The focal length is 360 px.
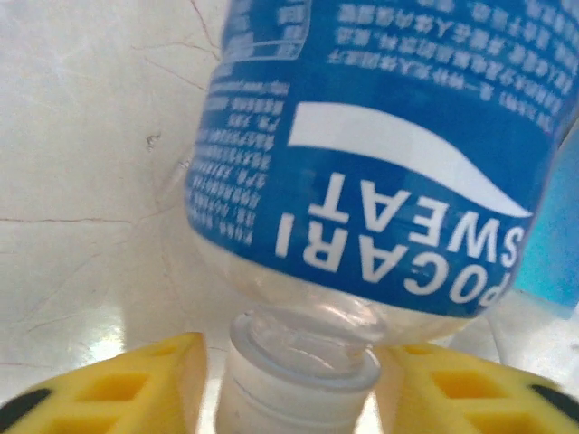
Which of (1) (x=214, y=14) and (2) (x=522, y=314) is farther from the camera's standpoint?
(2) (x=522, y=314)

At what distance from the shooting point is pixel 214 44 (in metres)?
0.09

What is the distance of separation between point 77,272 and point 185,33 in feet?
0.23

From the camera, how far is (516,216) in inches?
2.36

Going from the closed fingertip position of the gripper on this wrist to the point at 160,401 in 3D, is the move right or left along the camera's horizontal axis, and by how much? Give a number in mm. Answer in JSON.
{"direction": "left", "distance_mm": 22}

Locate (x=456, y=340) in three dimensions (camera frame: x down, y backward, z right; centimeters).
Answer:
(4.3, -12.5, 6.1)

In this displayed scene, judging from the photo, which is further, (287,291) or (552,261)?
(552,261)

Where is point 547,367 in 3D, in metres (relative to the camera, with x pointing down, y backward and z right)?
(0.058, -0.137, 0.102)

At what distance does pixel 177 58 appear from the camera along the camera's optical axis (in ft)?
0.30

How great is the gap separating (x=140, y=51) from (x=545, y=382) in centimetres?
11.5

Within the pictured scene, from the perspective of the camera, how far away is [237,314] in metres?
0.10

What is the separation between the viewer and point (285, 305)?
64 mm

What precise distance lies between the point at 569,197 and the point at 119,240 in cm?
15.1

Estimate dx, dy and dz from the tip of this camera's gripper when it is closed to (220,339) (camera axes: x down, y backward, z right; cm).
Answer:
(0.1, -1.3, -2.0)

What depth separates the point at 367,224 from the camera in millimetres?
55

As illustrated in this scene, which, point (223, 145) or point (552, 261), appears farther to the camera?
point (552, 261)

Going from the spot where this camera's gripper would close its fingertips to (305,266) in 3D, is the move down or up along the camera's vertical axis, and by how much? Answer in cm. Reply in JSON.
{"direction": "up", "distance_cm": 2.7}

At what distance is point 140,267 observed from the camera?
0.10 m

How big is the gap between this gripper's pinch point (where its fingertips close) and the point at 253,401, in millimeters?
20

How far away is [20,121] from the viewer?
0.283ft

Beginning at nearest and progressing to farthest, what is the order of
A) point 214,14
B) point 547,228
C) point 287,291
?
point 287,291 < point 214,14 < point 547,228

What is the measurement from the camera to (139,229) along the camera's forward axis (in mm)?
96

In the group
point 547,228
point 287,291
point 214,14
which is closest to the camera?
point 287,291

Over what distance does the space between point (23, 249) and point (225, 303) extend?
54mm

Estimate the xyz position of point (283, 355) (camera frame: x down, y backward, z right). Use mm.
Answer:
(28, -73, 0)

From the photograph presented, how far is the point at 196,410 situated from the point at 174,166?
2.42 inches

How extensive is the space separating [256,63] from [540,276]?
0.410 feet
